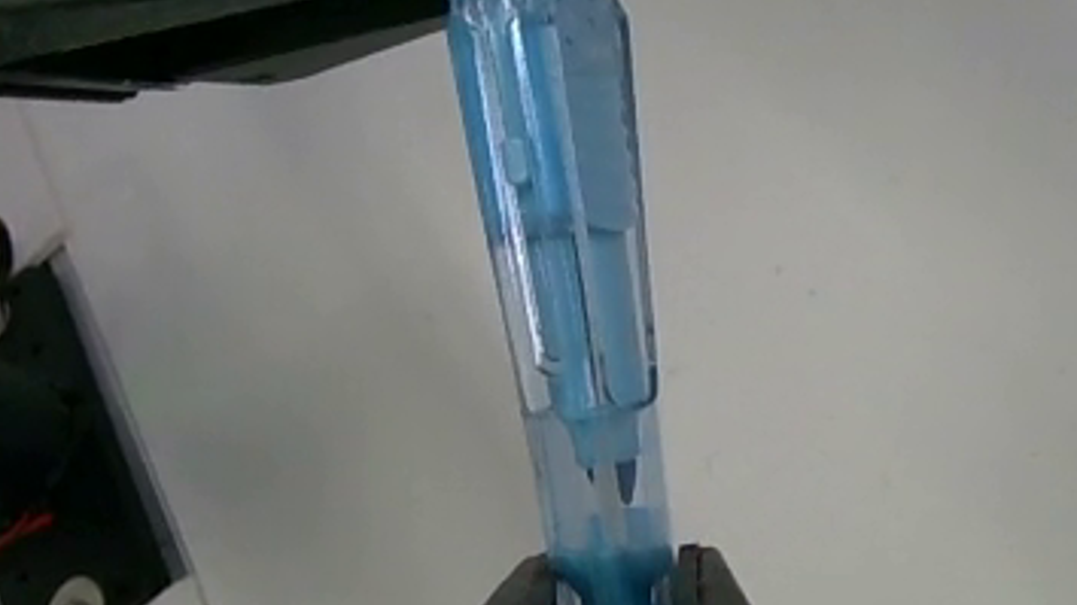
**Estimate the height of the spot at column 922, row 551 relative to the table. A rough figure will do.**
0 inches

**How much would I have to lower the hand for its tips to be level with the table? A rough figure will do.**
8 inches

